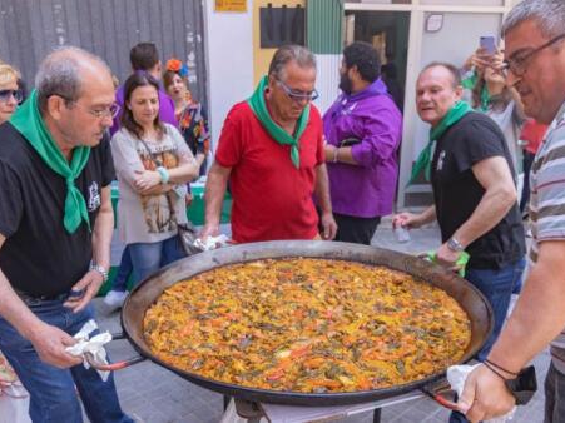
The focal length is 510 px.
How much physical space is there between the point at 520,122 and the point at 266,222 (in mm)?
3156

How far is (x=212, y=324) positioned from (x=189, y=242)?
4.09 feet

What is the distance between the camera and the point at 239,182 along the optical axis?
10.6 ft

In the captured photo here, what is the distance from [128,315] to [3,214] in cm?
63

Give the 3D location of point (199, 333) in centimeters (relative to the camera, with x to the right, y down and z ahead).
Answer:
(-37, 55, 228)

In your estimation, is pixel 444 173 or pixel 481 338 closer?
pixel 481 338

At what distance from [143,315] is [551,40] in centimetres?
193

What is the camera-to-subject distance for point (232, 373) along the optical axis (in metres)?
1.96

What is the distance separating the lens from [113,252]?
515cm

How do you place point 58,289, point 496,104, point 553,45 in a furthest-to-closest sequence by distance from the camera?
point 496,104, point 58,289, point 553,45

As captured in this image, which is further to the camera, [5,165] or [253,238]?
[253,238]

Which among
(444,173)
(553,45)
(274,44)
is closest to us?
(553,45)

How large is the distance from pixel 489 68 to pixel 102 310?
4.22 meters

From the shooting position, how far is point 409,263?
2781mm

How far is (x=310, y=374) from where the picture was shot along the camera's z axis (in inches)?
76.3

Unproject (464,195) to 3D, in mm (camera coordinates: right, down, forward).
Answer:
(1012, -87, 2831)

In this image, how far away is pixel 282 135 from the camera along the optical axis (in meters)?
3.07

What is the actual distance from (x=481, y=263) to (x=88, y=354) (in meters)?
2.14

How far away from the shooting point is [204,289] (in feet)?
8.58

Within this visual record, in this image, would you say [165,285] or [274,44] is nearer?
[165,285]

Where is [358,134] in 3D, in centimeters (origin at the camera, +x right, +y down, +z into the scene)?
(59, -60, 393)

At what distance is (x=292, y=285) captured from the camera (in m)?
2.70

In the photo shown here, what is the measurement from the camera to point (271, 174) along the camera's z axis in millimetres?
3124
